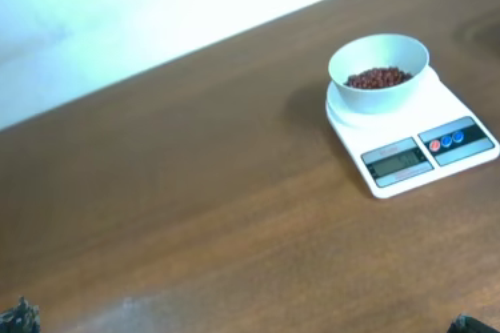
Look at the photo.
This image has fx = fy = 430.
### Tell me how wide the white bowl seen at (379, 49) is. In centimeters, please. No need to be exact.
Somewhere near 11 centimeters.

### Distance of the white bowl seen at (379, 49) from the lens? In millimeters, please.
About 579 millimeters from the camera.

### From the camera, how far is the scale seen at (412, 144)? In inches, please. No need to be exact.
Depth: 20 inches.

